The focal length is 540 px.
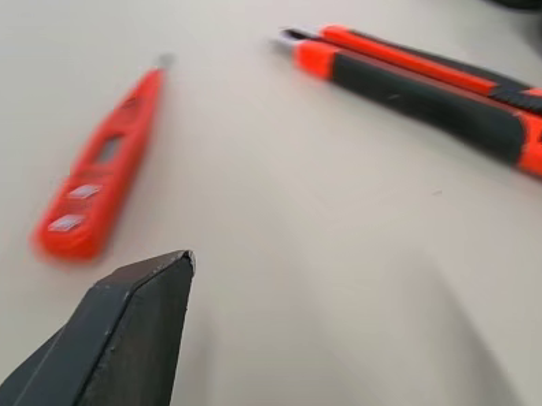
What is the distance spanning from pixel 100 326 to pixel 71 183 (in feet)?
0.349

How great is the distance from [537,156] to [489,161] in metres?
0.016

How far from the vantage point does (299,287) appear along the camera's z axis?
151mm

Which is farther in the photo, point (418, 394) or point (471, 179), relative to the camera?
point (471, 179)

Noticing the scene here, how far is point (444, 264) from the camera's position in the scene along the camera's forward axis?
15.6cm

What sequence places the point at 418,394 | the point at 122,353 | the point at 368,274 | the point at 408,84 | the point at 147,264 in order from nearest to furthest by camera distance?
1. the point at 122,353
2. the point at 147,264
3. the point at 418,394
4. the point at 368,274
5. the point at 408,84

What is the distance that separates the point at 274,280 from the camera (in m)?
0.153

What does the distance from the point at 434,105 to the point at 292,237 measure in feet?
0.267

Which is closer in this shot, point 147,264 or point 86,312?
point 86,312

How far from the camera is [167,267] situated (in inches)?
3.64

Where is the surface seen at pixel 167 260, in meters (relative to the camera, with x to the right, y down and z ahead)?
(-0.018, 0.010, 0.096)

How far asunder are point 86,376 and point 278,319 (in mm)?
85

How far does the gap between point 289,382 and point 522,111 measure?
0.134 m

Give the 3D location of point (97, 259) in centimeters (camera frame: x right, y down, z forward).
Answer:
(-5.0, 1.6, 16.1)

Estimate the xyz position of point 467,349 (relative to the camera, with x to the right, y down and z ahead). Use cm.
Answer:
(5.1, 3.9, 13.5)

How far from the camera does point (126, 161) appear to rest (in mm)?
181

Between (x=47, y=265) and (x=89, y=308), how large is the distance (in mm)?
94

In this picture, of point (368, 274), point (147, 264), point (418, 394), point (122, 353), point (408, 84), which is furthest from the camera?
point (408, 84)

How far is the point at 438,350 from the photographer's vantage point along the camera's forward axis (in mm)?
135

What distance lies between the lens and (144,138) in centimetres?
19.6

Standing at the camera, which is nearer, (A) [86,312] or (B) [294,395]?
(A) [86,312]

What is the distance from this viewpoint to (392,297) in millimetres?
148

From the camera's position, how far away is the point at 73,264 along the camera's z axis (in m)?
0.159
